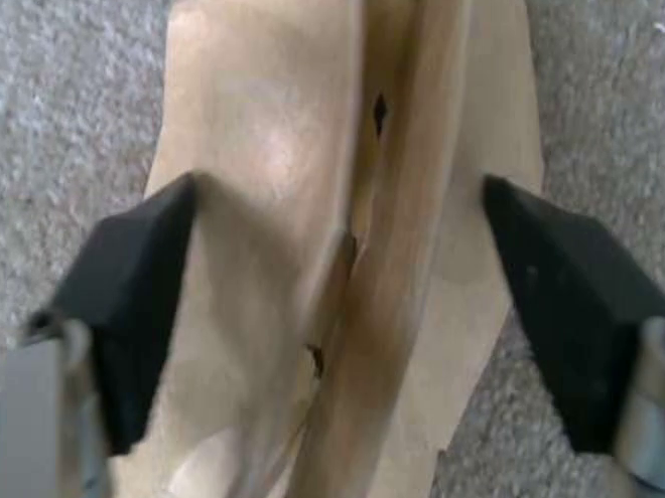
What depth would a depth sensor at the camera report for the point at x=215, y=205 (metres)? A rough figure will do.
~0.14 m
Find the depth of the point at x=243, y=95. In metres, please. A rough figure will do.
~0.13 m
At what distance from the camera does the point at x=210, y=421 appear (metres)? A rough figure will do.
~0.13 m
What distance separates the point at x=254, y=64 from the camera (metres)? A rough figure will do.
~0.13 m
